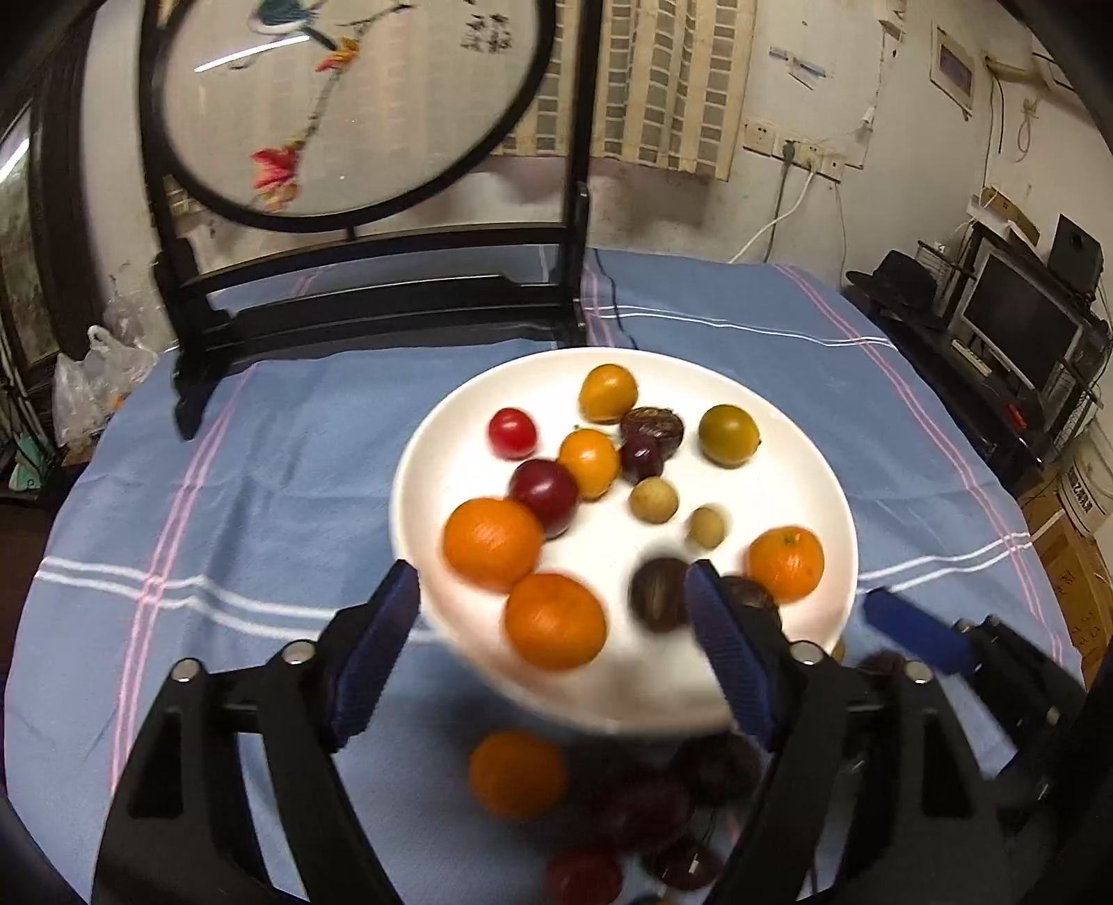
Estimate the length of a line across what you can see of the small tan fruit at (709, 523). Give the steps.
Physical size ≈ 2.2 cm
Opposite edges: (696, 545), (718, 509)
Size in the image = √((718 - 696)² + (545 - 509)²) = 42 px
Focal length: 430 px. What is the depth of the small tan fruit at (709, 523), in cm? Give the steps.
Depth = focal length × physical size / size in the image = 430 × 2.2 / 42 = 22.5 cm
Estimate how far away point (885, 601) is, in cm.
12.3
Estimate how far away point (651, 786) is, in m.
0.12
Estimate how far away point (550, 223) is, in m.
0.30
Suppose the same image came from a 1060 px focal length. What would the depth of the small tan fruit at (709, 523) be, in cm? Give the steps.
Depth = focal length × physical size / size in the image = 1060 × 2.2 / 42 = 55.5 cm
